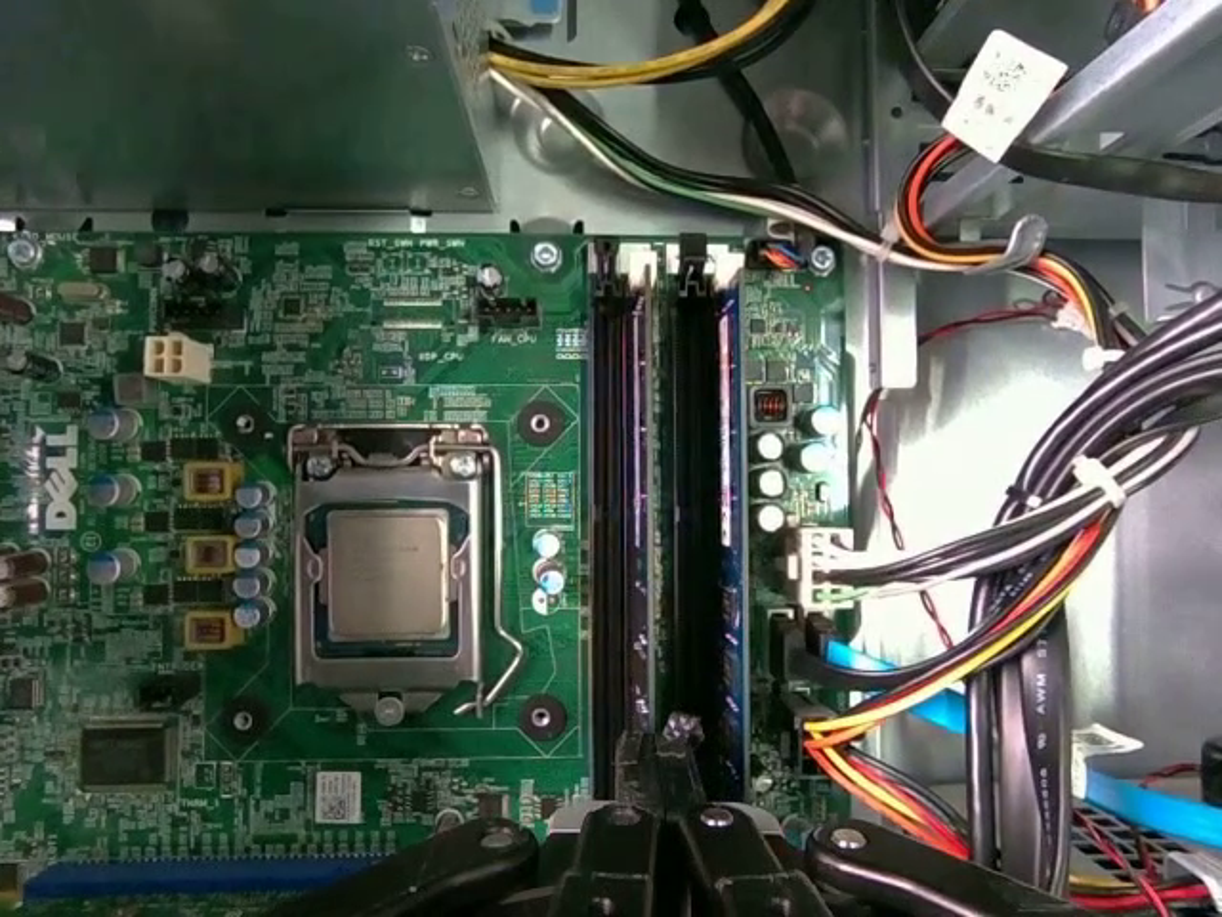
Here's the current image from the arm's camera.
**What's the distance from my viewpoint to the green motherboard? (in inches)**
7.6 in

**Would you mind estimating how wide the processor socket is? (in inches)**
1.2 in

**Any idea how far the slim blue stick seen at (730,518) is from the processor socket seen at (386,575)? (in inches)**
3.4 in

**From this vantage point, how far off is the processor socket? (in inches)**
7.4 in

